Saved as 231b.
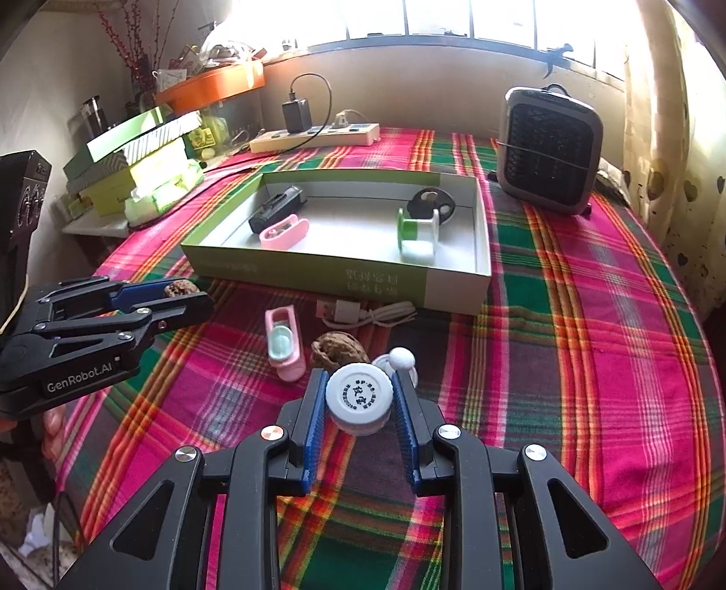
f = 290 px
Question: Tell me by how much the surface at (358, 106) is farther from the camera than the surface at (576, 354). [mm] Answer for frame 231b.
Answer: around 422 millimetres

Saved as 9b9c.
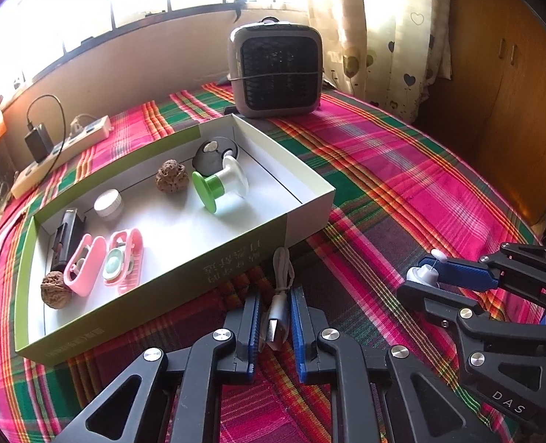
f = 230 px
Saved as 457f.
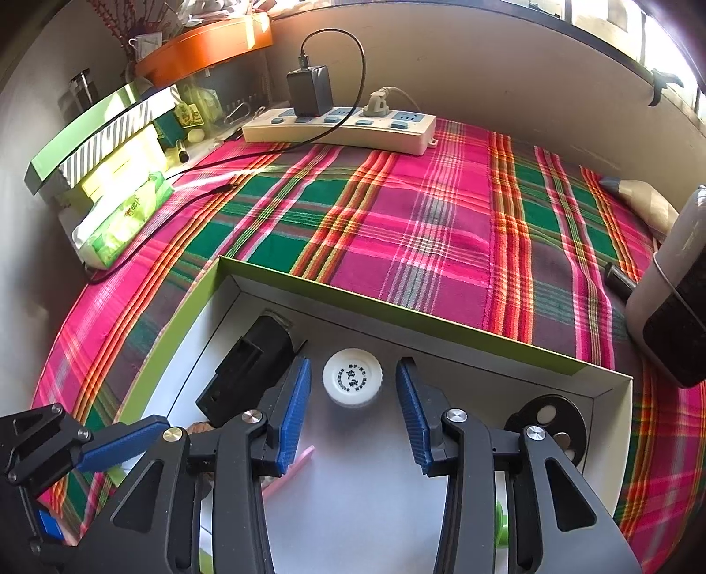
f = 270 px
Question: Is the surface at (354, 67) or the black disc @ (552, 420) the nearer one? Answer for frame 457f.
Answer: the black disc @ (552, 420)

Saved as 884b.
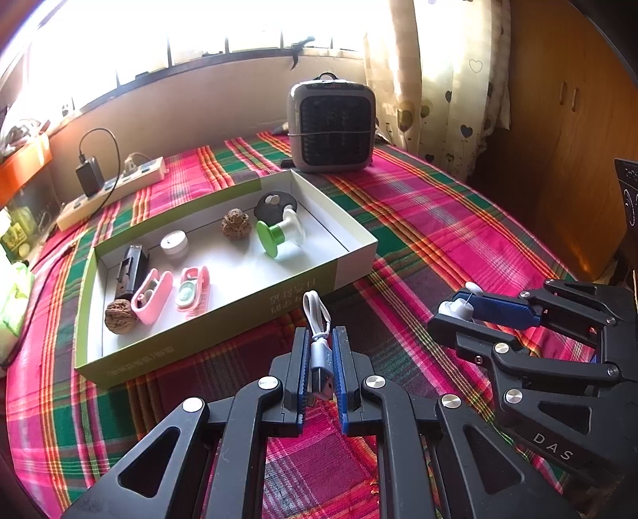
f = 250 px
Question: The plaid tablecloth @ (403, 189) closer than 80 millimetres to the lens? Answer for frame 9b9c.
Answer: no

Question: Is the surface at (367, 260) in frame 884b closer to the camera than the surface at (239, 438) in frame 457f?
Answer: no

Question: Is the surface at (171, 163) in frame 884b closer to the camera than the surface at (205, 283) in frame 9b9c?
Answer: no

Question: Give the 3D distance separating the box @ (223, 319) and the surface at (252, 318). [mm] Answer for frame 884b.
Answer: around 20 millimetres

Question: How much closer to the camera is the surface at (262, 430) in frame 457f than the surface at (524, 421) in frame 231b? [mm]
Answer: 52 millimetres

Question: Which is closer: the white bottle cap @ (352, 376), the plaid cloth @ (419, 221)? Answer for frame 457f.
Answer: the white bottle cap

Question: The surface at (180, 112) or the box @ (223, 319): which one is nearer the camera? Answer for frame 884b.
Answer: the box @ (223, 319)

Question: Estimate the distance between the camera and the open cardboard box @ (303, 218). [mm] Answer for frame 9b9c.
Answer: around 130 millimetres

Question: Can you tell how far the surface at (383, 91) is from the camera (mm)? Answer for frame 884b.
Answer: around 450 millimetres

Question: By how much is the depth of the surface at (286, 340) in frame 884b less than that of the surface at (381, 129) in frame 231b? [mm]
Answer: 359 millimetres

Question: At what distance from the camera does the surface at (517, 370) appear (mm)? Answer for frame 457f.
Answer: around 112 millimetres

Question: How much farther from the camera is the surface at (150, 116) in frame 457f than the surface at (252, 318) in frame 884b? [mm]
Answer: 89 millimetres

